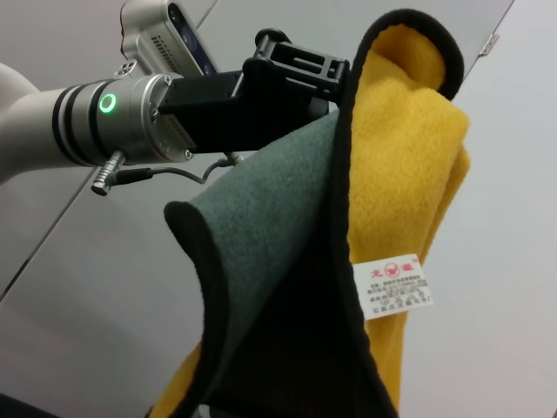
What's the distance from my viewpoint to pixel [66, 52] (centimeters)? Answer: 60.2 cm
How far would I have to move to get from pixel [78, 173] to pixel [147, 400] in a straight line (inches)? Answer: 12.1 in
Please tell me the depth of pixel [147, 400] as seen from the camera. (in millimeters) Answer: 696 mm
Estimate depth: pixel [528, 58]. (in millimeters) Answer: 785 mm
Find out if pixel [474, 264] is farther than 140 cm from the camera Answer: no
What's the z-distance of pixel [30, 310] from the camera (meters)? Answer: 0.612 m
